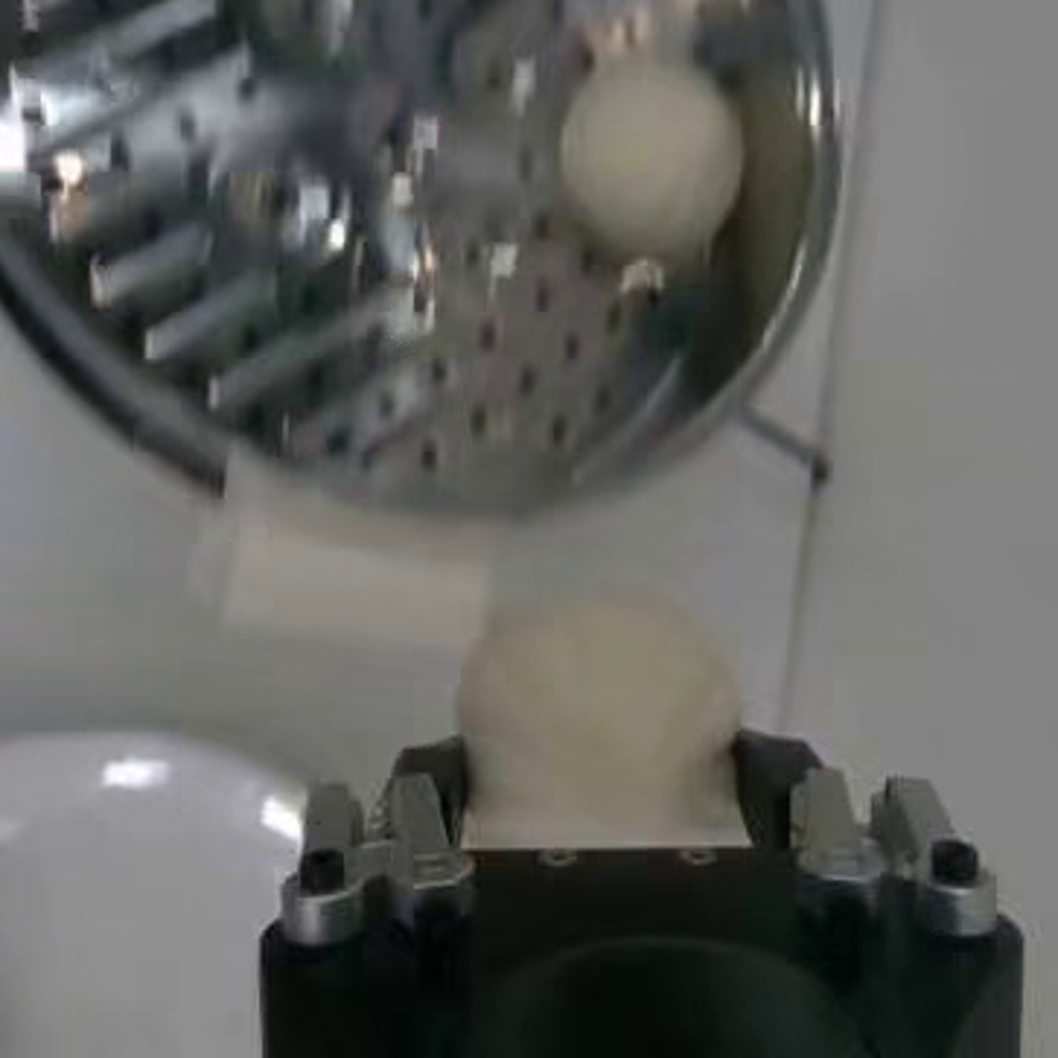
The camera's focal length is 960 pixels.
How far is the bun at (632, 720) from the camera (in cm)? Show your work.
Real size ≈ 6.4 cm
Edges: (462, 724), (738, 718)
Apparent size = sqrt((738 - 462)^2 + (724 - 718)^2) = 276 px
Depth = focal length * real size / apparent size = 960 * 6.4 / 276 = 22.3 cm
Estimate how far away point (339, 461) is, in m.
0.338
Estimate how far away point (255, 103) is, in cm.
33.1
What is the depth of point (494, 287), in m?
0.367
